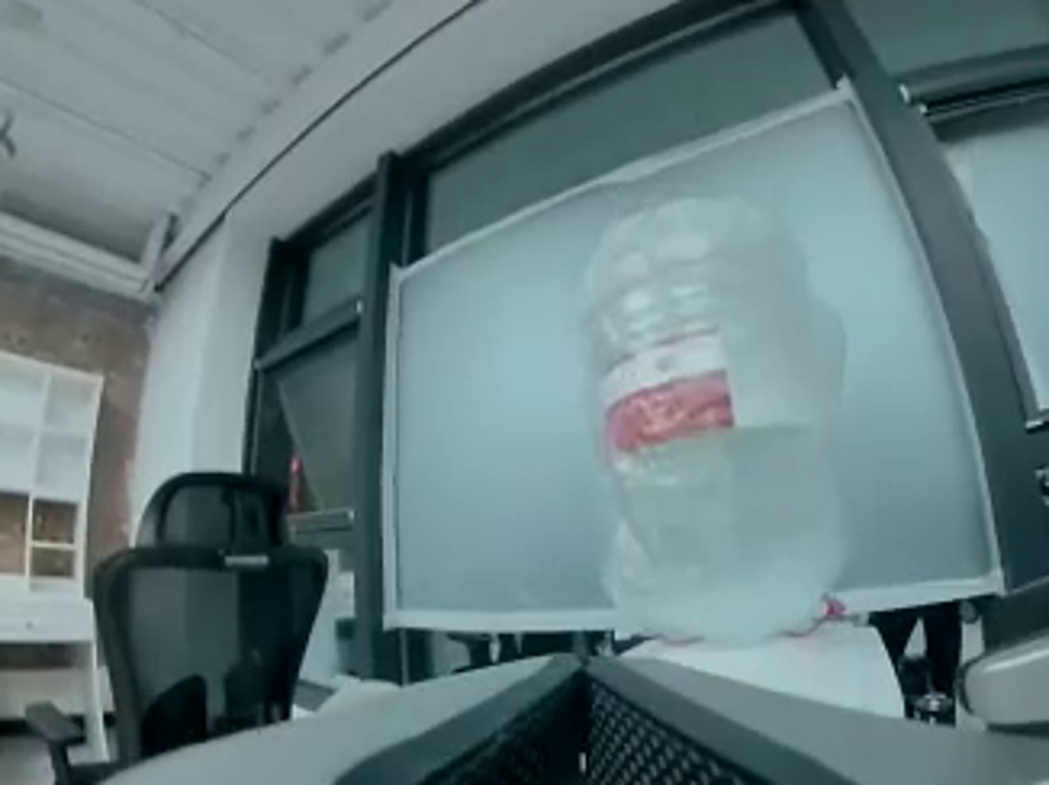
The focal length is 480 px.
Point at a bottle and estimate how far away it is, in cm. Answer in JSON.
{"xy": [712, 345], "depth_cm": 43.6}
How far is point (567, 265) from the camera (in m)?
1.338
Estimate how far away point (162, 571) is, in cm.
66.2
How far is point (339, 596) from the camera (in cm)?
170.4
